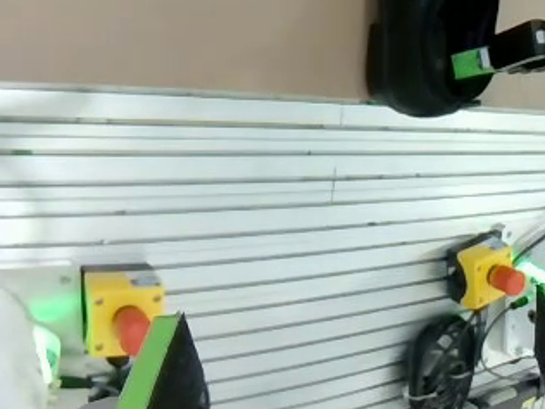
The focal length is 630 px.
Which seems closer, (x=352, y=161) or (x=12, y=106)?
(x=12, y=106)

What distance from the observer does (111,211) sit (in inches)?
24.21

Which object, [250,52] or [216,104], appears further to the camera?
[216,104]

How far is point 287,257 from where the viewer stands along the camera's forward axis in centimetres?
72.5

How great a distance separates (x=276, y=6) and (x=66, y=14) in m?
0.17

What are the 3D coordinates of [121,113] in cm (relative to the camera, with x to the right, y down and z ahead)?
(-14.8, -8.6, 59.3)

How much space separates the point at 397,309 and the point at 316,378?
0.473ft

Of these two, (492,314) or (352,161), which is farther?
(492,314)

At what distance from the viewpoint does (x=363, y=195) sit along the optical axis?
29.51 inches

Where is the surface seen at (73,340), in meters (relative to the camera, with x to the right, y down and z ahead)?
(-0.206, 0.142, 0.617)

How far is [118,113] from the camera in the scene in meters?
0.59

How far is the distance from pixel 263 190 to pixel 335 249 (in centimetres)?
12.8

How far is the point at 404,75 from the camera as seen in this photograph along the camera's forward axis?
1.614 ft

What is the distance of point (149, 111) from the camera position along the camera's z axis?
1.980 ft

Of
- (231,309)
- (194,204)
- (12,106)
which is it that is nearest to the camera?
(12,106)

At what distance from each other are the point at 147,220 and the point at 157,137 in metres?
0.09

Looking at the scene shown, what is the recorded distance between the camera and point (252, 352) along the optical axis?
2.426 ft

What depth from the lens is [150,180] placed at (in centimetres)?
62.4

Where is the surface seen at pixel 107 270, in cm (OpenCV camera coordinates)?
(-16.7, 6.8, 61.9)

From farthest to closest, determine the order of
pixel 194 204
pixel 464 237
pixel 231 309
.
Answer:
pixel 464 237 → pixel 231 309 → pixel 194 204

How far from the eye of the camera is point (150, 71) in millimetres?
453

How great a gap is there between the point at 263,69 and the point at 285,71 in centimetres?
2.0

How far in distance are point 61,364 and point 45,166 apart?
203mm
